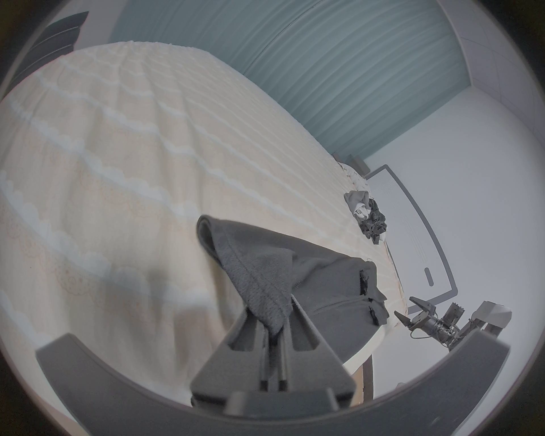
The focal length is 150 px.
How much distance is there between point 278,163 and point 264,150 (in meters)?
0.044

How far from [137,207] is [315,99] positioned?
1645 millimetres

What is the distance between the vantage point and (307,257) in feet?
0.693

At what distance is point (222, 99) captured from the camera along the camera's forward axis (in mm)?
314

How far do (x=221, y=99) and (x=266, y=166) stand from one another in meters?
0.243

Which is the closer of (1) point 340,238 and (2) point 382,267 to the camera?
(1) point 340,238

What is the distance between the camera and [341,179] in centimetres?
97.4

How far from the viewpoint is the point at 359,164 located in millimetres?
1633

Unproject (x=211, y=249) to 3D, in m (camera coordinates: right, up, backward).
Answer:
(-0.054, -0.028, -0.128)

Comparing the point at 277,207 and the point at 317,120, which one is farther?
the point at 317,120

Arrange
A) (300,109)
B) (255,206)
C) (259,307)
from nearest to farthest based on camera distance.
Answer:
(259,307)
(255,206)
(300,109)

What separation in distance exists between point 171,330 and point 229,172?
0.638ft

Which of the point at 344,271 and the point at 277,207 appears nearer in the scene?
the point at 277,207

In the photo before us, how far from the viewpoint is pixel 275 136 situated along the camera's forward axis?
0.437 meters

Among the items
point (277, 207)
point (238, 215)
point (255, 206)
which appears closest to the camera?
point (238, 215)

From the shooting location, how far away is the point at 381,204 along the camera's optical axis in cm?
129.7

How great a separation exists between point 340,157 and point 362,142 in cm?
33.2

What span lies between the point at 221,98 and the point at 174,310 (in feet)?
1.496

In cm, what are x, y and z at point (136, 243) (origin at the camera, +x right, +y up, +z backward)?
(-10.5, -2.0, -8.9)

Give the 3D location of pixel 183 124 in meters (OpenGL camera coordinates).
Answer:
(-0.129, 0.138, -0.175)

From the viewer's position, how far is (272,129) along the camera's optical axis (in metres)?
0.450

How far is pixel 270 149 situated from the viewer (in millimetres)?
346

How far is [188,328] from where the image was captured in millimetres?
87
